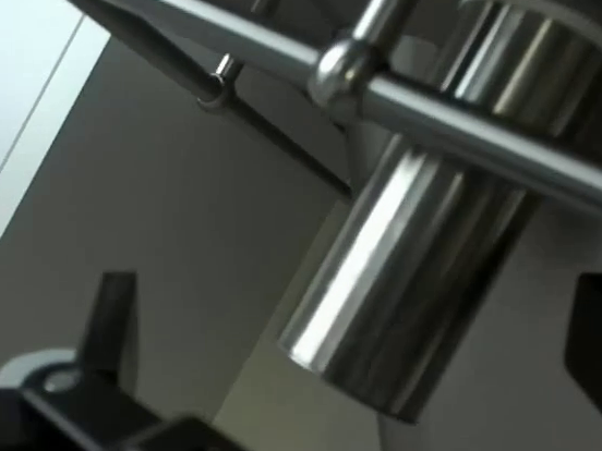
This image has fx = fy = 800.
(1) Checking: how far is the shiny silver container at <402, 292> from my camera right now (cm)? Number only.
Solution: 14.7
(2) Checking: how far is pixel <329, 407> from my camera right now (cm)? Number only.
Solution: 65.8
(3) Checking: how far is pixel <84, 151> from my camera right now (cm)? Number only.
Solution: 36.8
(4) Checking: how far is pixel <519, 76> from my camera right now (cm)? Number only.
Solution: 14.8
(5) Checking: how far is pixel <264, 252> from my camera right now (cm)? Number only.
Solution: 59.2
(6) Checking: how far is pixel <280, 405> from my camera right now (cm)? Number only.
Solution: 66.9
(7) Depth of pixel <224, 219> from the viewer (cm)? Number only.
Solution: 51.4
